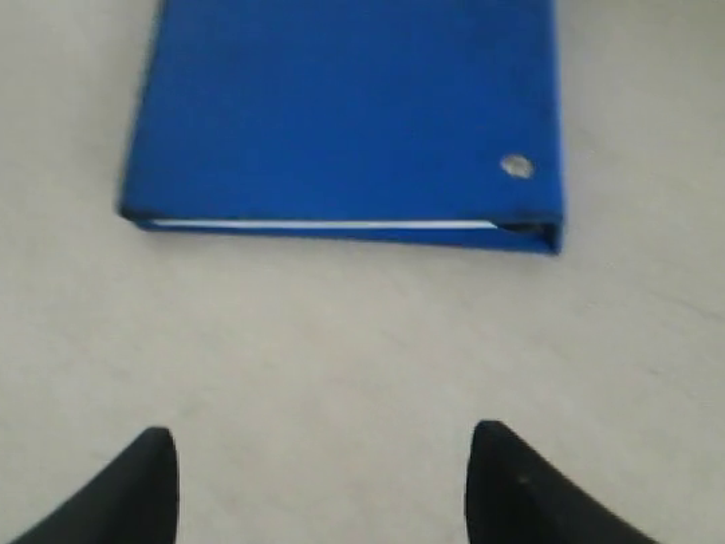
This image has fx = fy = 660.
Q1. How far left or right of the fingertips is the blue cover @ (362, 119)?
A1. 0.5in to the right

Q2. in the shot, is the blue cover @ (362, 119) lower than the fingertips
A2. no

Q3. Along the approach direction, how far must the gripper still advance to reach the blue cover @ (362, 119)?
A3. 5.1in

